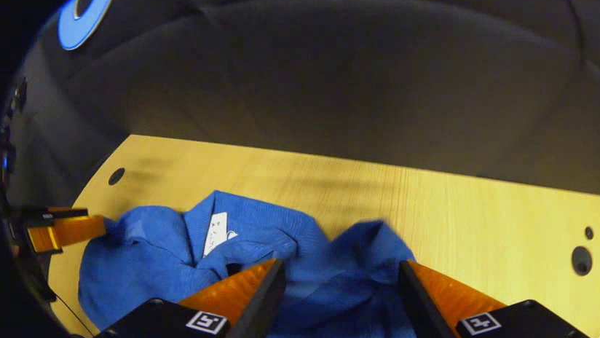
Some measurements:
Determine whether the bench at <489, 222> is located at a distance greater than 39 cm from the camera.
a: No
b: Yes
a
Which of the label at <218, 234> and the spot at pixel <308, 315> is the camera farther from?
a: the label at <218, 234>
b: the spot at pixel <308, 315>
a
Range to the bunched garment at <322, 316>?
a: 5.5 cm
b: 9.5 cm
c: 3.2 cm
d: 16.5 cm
d
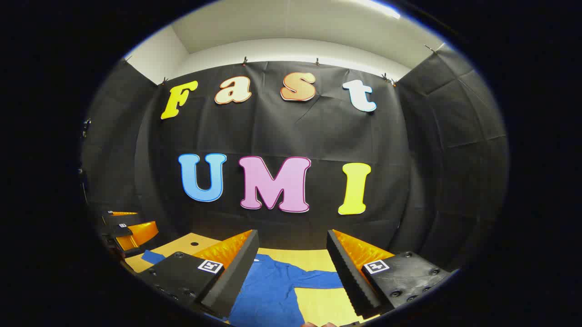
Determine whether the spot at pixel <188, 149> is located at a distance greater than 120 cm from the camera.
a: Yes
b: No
b
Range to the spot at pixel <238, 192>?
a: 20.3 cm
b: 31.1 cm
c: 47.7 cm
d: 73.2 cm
d
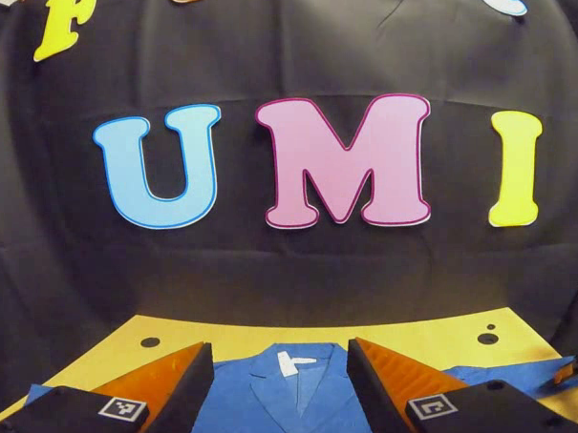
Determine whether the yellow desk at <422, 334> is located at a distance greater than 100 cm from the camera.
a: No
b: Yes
a
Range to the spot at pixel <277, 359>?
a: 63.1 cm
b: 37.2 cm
a
